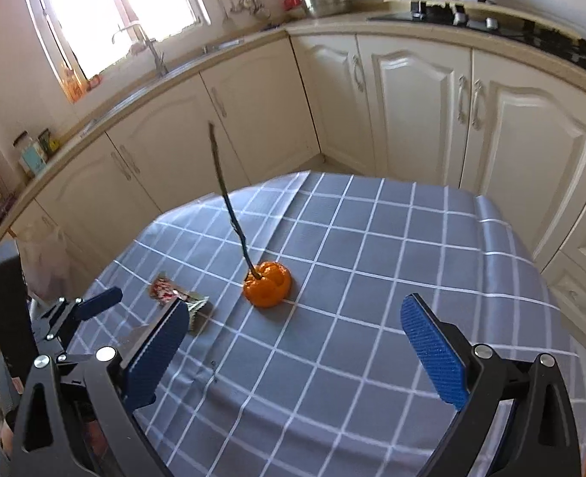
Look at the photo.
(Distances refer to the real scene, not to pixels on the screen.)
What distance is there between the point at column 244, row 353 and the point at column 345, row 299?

8.7 cm

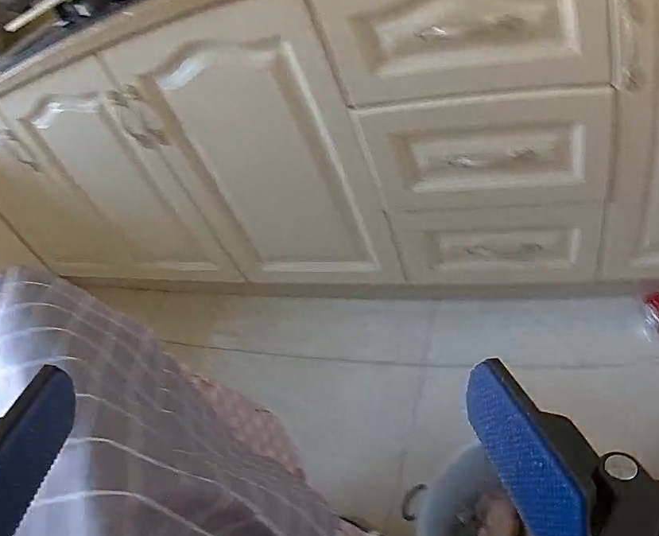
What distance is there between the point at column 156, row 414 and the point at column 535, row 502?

32.7 cm

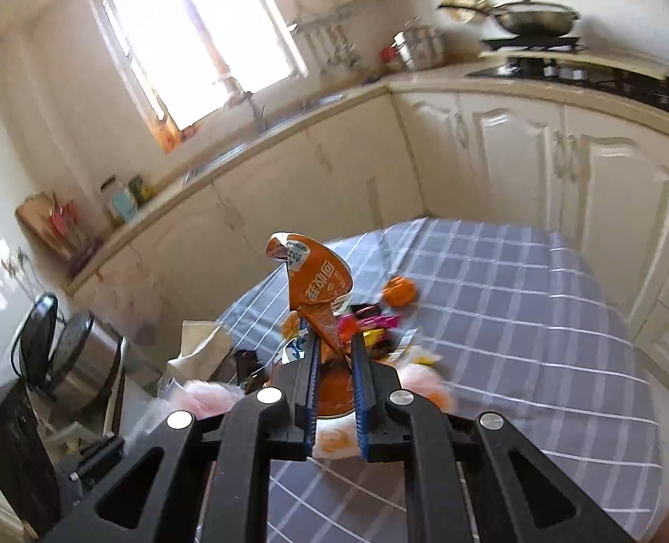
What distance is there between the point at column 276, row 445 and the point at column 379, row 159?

134.7 cm

